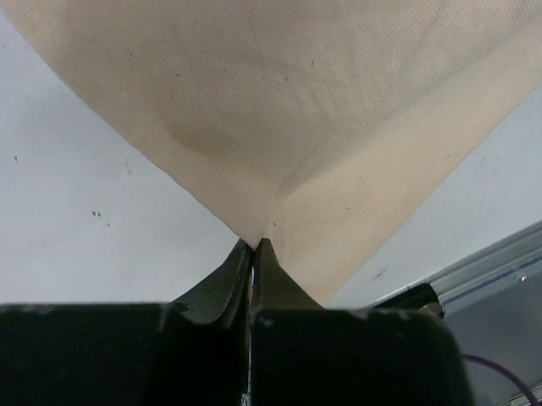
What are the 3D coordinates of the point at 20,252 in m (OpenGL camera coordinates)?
(-0.160, -0.029, -0.212)

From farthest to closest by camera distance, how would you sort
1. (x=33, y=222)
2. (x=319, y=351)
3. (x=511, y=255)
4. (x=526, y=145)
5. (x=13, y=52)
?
(x=511, y=255) > (x=526, y=145) > (x=33, y=222) > (x=13, y=52) > (x=319, y=351)

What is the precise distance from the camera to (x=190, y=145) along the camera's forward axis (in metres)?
0.18

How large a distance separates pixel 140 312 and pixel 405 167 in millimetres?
207

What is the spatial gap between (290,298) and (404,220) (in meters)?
0.19

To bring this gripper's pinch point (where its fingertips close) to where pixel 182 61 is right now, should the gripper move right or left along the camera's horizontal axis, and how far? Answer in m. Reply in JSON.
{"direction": "left", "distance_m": 0.036}

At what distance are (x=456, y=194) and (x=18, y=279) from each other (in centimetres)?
32.2

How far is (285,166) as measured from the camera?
0.629 ft

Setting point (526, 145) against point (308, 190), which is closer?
point (308, 190)

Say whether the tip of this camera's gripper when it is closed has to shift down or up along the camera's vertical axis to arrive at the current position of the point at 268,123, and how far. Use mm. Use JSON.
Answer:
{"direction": "up", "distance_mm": 62}

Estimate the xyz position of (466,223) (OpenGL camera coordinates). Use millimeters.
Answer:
(164, -14, -276)

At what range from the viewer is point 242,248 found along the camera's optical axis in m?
0.13

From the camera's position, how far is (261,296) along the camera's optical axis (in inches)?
3.23

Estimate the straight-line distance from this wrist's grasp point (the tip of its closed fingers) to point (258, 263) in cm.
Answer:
4.1

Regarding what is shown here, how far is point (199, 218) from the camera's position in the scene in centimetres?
22.1

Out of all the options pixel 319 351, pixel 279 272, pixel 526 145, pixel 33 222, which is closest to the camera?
pixel 319 351

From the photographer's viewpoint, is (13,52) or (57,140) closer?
(13,52)

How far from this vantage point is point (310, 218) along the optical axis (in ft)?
0.68

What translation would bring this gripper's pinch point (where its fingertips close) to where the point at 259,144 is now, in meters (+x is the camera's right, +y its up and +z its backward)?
(0.000, 0.052, -0.035)

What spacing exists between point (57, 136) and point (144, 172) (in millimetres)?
47

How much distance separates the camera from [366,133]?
0.631 feet

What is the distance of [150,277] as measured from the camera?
245 millimetres

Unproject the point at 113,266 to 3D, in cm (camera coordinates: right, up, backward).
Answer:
(-10.9, -4.2, -23.3)

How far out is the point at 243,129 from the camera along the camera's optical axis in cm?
17.9

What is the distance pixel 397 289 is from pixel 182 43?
10.88 inches

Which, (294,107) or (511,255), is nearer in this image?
(294,107)

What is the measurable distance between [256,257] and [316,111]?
0.10 metres
